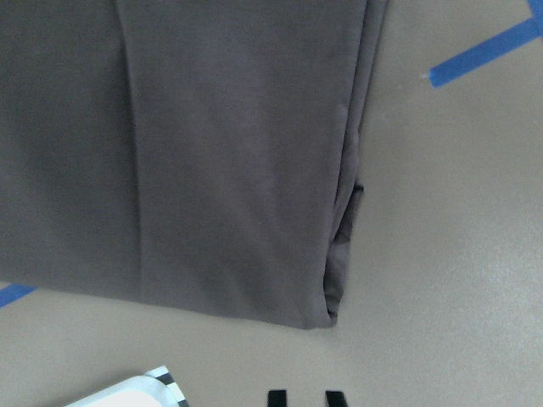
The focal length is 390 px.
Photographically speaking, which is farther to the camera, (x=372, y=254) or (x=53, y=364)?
(x=53, y=364)

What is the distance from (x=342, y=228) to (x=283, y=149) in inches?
2.06

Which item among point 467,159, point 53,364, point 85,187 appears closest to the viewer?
point 467,159

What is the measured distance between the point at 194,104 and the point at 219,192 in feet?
0.159

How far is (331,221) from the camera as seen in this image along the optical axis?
209 millimetres

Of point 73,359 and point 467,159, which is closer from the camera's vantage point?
point 467,159

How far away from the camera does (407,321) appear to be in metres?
0.216

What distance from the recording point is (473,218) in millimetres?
205

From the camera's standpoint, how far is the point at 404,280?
0.214 meters

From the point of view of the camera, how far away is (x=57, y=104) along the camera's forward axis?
216 millimetres

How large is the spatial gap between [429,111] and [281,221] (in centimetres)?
9.5

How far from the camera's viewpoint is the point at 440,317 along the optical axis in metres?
0.214

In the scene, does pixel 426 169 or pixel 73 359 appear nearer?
pixel 426 169

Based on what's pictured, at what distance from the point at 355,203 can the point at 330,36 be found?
86 mm

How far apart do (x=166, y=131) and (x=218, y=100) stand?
33 millimetres

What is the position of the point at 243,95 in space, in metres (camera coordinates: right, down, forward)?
(-0.015, -0.056, 0.204)

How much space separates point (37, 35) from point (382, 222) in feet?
0.696

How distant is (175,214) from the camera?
0.218 meters

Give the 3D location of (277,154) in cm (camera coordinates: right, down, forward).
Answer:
(0.3, -2.5, 20.7)

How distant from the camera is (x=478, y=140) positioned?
199 mm

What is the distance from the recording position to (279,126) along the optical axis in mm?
205

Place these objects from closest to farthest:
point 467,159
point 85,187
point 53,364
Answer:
1. point 467,159
2. point 85,187
3. point 53,364

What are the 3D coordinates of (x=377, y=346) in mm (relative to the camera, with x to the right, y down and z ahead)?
(59, 81, 220)
